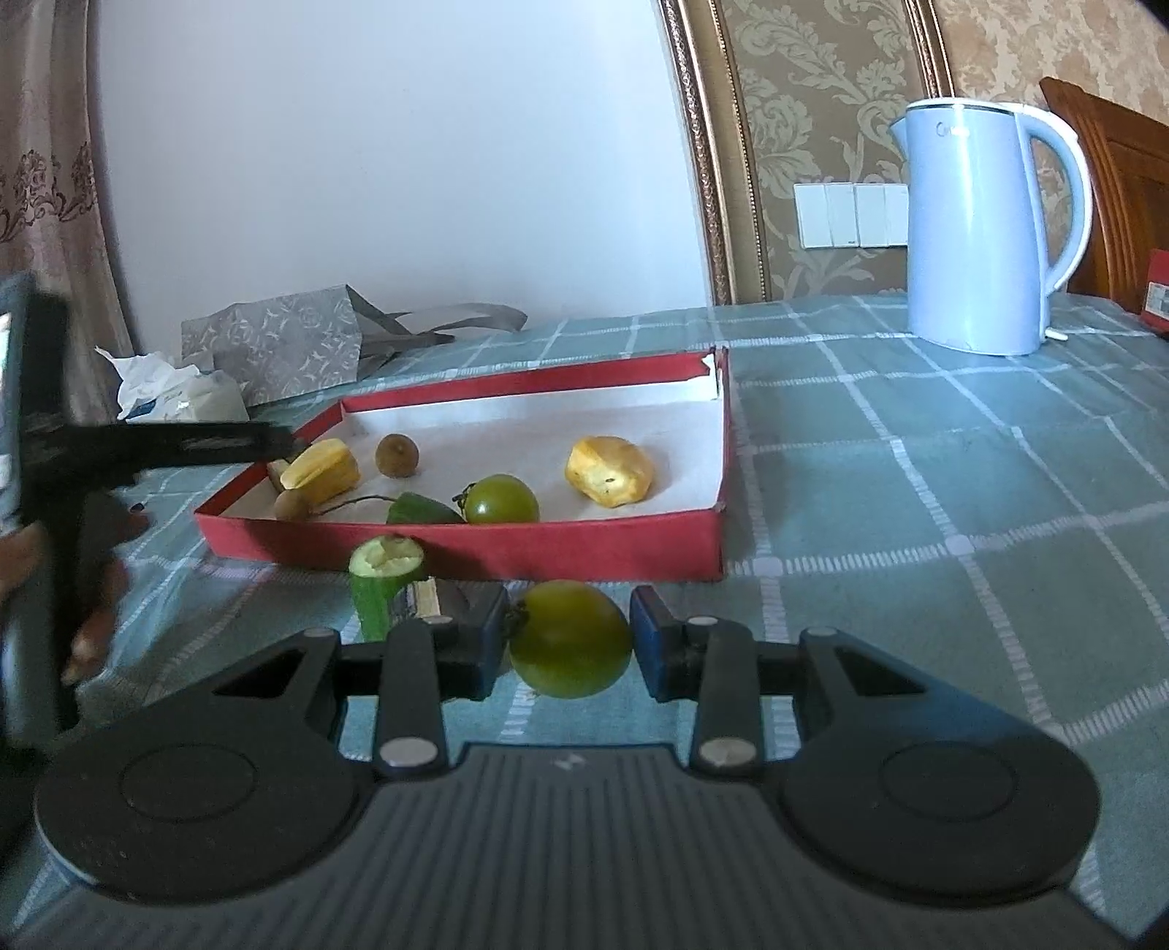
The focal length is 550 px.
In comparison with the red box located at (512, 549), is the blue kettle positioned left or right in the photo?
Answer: right
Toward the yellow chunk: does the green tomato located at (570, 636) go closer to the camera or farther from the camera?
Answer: farther
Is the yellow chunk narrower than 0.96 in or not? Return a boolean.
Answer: false
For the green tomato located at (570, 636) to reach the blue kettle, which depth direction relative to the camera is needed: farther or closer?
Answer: farther
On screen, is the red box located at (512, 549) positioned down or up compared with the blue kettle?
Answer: down
